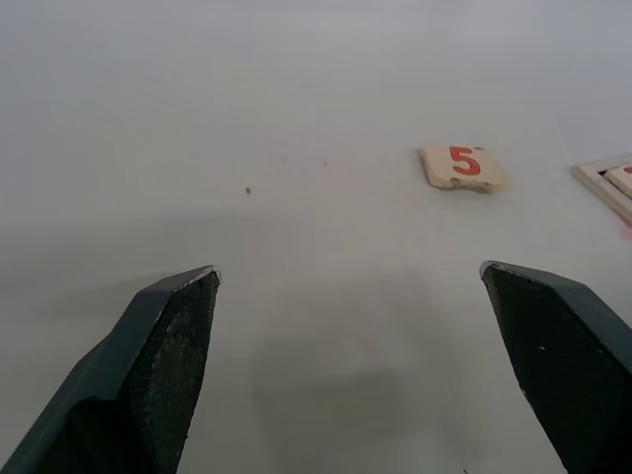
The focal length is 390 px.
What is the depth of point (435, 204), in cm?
16.7
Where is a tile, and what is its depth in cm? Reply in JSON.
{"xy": [459, 167], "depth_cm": 17.8}
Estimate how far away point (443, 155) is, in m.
0.184
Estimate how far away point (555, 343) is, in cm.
7.2
